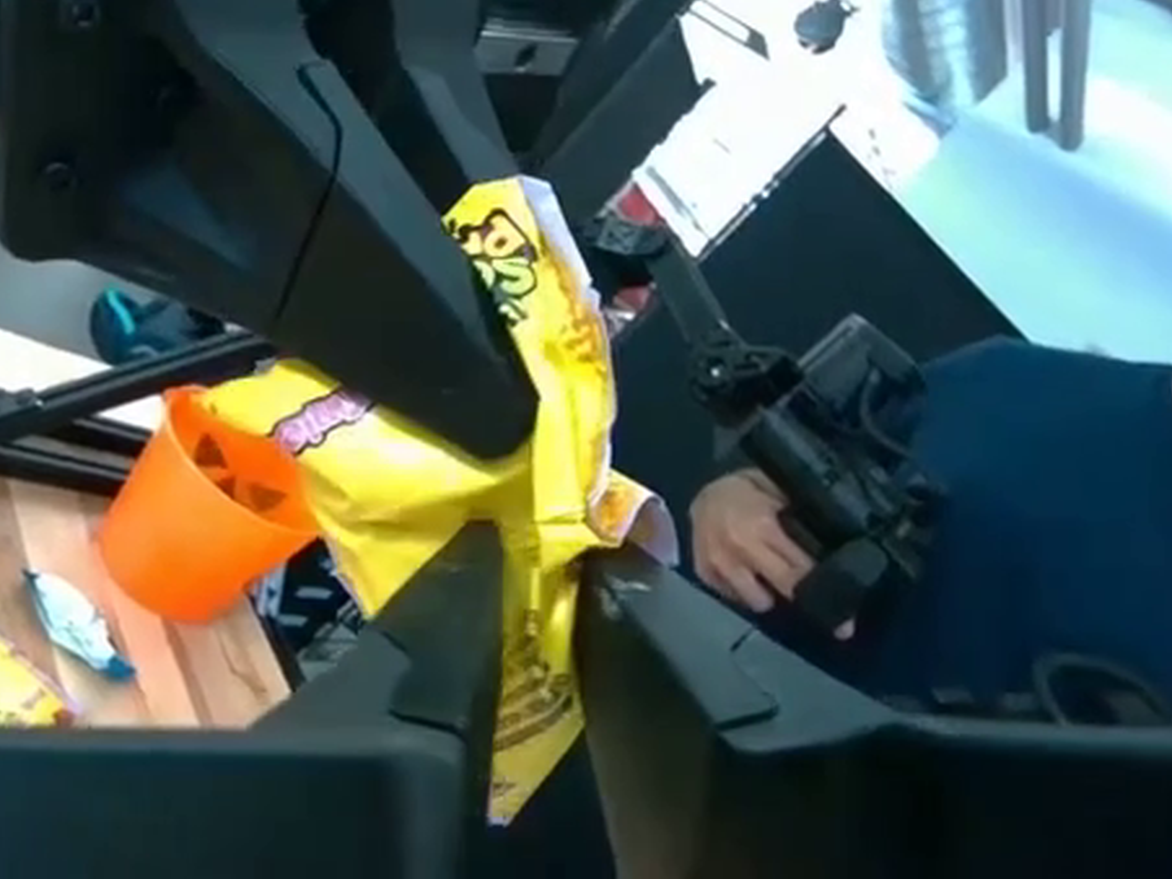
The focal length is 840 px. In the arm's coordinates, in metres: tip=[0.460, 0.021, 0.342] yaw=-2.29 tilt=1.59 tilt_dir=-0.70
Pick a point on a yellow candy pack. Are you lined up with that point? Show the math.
Yellow candy pack: at (395, 488)
Spot straight below the gripper: (544, 566)
Error right in the image ≈ -0.021 m
Error up in the image ≈ 0.004 m
Image right, in the arm's axes = (cos(yaw), sin(yaw)) = (cos(-2.29), sin(-2.29)) = (-0.659, -0.752)
Image up, in the arm's axes = (-sin(yaw), cos(yaw)) = (0.752, -0.659)
Move = error right × image right + error up × image up = -0.021 × (-0.659, -0.752) + 0.004 × (0.752, -0.659) = (0.017, 0.013) m
Target = tip + move = (0.460, 0.021) + (0.017, 0.013) = (0.477, 0.034) m
Length of the move = √(0.017² + 0.013²) = 0.021 m
Lined up (within 0.02 m)? 0.021 ≥ 0.02, so no
